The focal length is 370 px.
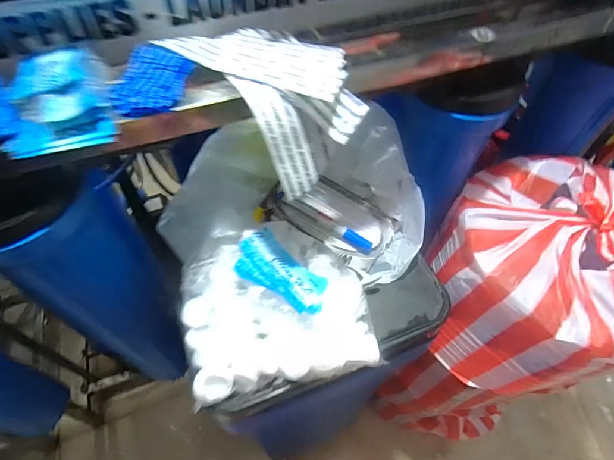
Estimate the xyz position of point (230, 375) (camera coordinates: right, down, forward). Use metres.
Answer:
(-0.081, 0.153, 0.385)

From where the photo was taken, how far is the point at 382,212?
0.51 m

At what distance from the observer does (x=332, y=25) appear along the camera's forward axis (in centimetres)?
41.1

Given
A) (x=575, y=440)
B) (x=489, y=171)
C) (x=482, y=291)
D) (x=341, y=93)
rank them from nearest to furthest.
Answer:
(x=341, y=93), (x=482, y=291), (x=489, y=171), (x=575, y=440)

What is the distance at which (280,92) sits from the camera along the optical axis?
30.8cm

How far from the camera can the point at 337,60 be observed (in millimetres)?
321

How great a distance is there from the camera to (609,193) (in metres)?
0.52

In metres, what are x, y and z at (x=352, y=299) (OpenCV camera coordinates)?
(0.055, 0.084, 0.444)

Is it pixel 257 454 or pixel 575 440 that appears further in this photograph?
pixel 257 454

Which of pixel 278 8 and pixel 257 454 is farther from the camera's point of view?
pixel 257 454

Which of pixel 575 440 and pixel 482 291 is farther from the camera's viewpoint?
pixel 575 440

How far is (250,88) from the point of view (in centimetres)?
30.3

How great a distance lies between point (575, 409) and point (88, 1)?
1449 millimetres

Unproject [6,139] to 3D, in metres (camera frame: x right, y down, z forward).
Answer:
(-0.216, -0.065, 0.261)

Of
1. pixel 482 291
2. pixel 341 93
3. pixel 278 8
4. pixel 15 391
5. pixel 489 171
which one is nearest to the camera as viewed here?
pixel 341 93

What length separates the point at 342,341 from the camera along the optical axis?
0.41 meters

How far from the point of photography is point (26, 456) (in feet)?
3.33

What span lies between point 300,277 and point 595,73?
18.28 inches

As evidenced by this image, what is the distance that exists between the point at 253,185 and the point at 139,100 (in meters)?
0.22

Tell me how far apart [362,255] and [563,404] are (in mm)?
1110

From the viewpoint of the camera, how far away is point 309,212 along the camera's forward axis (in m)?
0.48

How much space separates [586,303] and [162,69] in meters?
0.50

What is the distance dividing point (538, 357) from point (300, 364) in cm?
29.3
